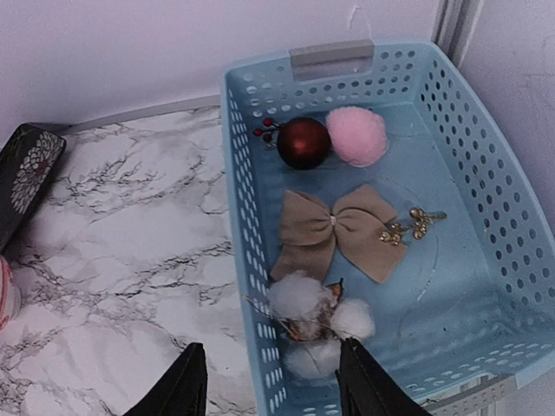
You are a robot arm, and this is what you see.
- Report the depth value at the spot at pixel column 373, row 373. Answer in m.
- 0.069 meters
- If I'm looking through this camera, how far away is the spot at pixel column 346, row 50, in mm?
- 242 millimeters
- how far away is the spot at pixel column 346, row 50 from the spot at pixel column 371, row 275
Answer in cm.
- 19.8 centimeters
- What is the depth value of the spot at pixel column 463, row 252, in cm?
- 22.2 centimeters
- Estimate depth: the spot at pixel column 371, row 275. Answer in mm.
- 227 millimeters
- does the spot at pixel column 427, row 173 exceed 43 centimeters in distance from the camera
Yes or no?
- no
